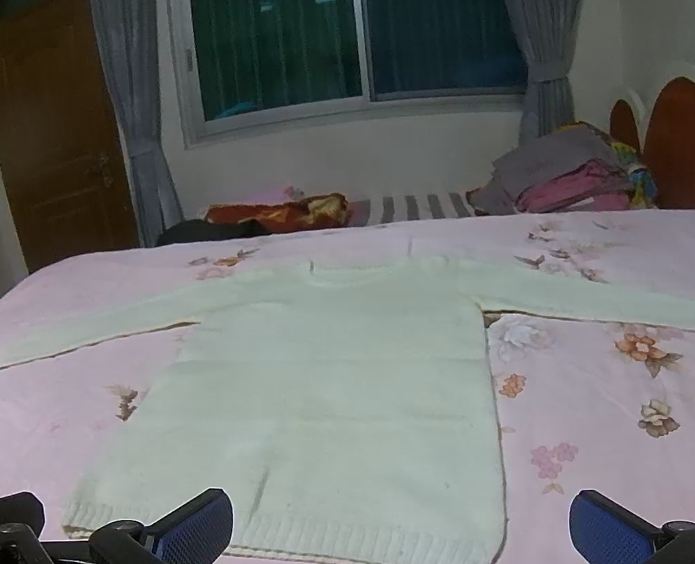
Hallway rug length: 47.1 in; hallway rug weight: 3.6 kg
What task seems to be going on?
A garment laid flat on a bed seems about to be folded.
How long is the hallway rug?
47.1 in
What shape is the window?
The window is rectangular.
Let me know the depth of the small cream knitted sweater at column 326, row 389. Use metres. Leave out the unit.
0.46
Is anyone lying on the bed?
No, nobody is lying on the bed.
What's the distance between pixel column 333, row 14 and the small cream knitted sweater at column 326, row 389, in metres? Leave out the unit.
2.17
